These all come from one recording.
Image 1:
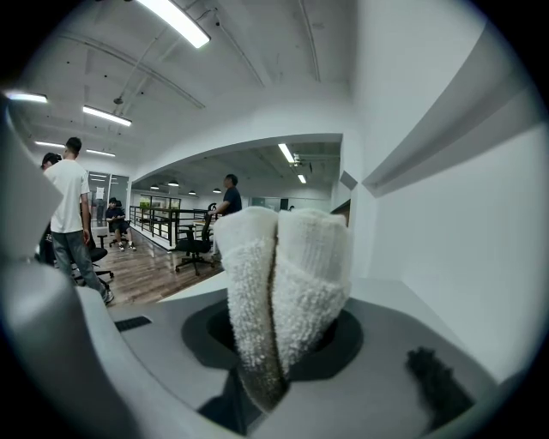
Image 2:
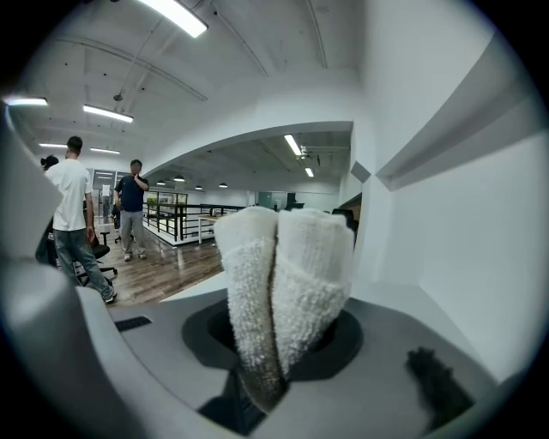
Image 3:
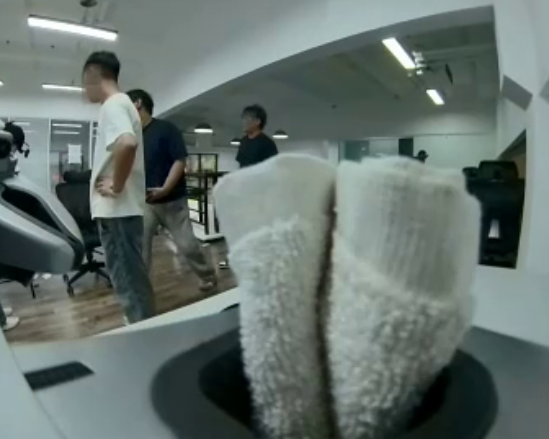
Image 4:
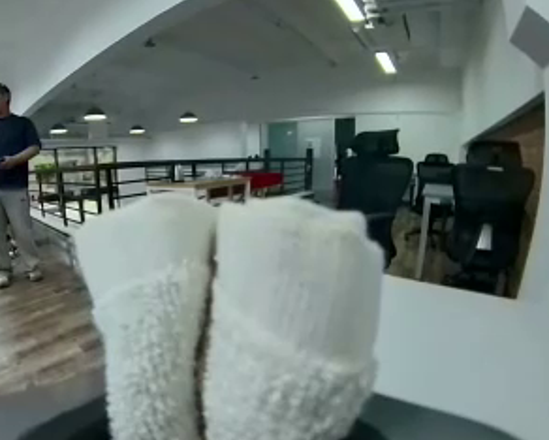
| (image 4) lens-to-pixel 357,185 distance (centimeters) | 174 |
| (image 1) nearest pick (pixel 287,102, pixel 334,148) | pixel 287,102 |
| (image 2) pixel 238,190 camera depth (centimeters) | 505 |
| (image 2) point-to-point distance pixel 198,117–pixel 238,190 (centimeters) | 311 |
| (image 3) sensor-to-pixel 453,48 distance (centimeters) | 218 |
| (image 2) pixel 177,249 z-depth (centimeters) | 250 |
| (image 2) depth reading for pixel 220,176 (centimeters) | 506 |
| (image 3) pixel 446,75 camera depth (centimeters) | 311 |
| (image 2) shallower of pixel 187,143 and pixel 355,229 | pixel 355,229 |
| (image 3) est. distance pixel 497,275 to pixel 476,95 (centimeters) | 527 |
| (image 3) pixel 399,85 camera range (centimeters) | 409 |
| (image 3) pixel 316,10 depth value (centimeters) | 169 |
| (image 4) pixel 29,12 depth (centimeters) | 275 |
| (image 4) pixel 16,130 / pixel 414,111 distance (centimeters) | 635 |
